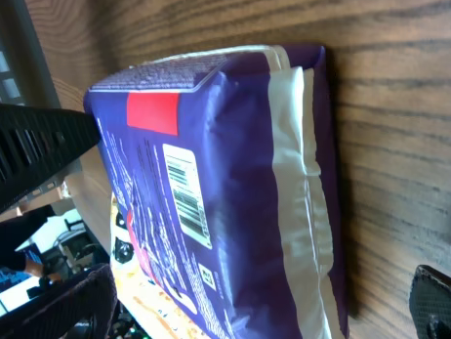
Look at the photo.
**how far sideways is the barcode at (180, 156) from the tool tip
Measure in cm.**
Left: 2.5 cm

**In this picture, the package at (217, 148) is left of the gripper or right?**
Left

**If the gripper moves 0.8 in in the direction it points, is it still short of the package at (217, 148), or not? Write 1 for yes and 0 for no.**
0

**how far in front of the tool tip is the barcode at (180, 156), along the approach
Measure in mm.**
Roughly 19 mm

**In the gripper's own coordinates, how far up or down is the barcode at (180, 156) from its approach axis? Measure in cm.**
Up: 3.3 cm

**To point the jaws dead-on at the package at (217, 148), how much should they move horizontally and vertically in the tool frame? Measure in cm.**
Left: 1.2 cm, then up: 4.0 cm

